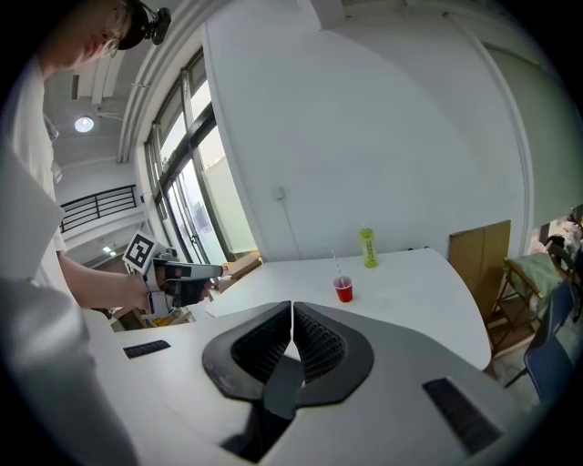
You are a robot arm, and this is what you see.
> Let me know the depth of the straw. Don't guess: give "absent" if it isn't shown.
70 cm
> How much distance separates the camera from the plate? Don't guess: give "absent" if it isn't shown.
absent
